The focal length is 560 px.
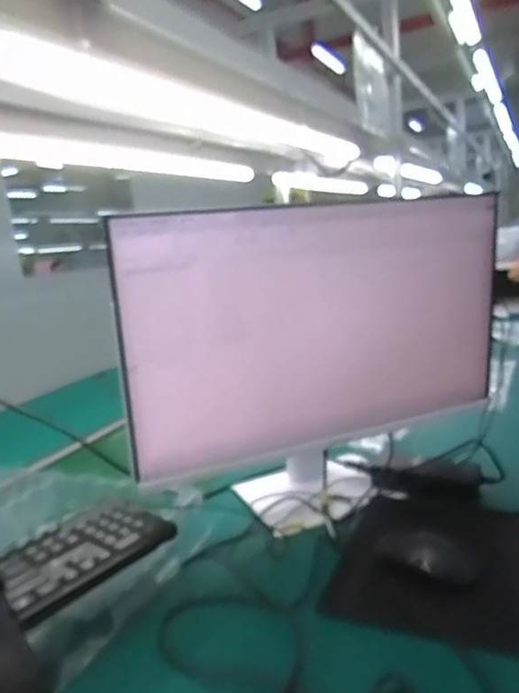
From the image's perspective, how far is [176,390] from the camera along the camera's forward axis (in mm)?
691

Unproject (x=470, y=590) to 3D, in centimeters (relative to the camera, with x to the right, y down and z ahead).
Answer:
(21.1, 24.4, 55.5)

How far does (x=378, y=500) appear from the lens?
2.481ft

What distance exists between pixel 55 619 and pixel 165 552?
15.4cm

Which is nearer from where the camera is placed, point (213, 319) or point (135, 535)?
point (135, 535)

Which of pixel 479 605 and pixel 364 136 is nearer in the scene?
pixel 479 605

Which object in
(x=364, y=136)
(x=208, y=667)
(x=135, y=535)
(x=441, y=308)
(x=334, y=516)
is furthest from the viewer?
(x=364, y=136)

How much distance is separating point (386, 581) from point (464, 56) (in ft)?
7.950

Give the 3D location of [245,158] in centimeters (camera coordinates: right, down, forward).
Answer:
(-5.0, -67.7, 202.3)

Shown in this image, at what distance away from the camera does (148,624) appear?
1.864 feet

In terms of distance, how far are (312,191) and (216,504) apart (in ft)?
5.289

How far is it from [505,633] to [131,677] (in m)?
0.345

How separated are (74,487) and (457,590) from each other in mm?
550

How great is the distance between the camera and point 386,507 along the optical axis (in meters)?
0.748

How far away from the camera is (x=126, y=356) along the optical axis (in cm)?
62.1

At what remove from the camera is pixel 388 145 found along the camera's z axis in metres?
1.660

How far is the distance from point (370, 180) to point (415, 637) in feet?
8.028

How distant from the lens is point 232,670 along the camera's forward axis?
491 millimetres

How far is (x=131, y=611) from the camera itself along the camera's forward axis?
23.15 inches

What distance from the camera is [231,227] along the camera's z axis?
64.3cm

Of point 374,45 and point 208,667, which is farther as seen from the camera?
point 374,45

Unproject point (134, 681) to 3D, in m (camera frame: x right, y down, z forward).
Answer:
(-0.110, 0.294, 0.489)

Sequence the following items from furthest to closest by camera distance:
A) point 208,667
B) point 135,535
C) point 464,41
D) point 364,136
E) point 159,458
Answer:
point 464,41 > point 364,136 > point 159,458 > point 135,535 > point 208,667
